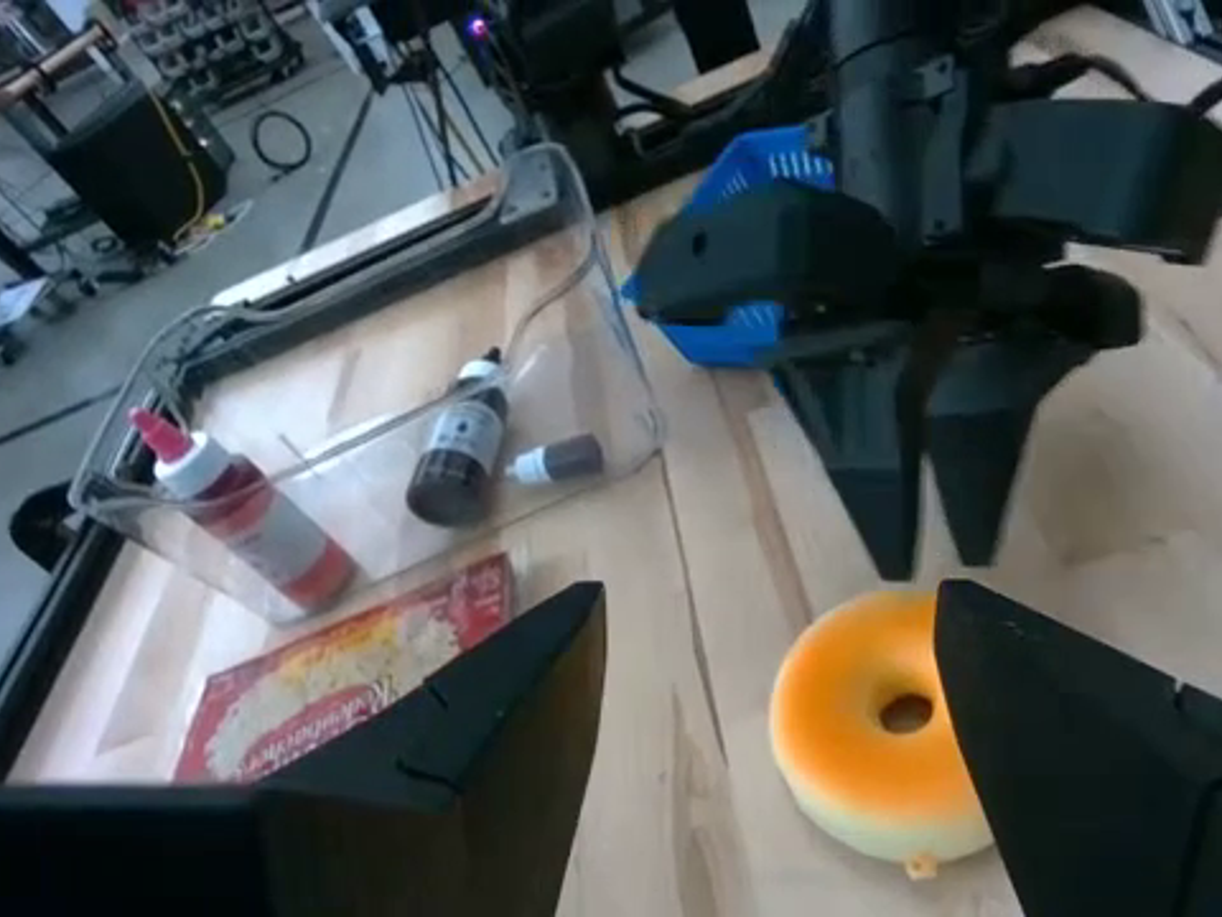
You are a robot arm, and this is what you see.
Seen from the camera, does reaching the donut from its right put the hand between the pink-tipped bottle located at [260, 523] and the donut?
no
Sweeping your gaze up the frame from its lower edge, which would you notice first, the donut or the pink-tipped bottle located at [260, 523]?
the donut
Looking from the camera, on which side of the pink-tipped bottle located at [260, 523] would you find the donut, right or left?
right
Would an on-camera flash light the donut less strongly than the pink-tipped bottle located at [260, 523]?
no
